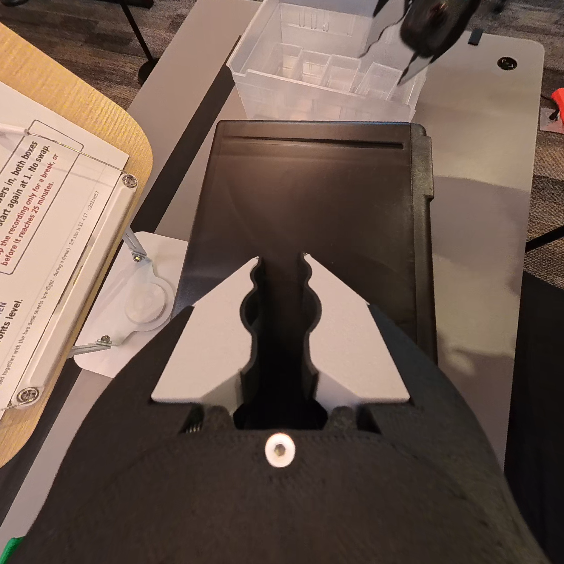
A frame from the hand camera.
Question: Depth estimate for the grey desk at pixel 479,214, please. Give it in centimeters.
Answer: 38.7 cm

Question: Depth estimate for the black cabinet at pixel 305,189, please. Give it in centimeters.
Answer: 16.8 cm

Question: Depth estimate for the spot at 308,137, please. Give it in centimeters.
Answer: 18.0 cm

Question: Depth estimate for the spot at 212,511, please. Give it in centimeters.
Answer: 4.1 cm

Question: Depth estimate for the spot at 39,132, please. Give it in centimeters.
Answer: 20.0 cm

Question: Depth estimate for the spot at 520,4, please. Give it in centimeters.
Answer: 150.0 cm

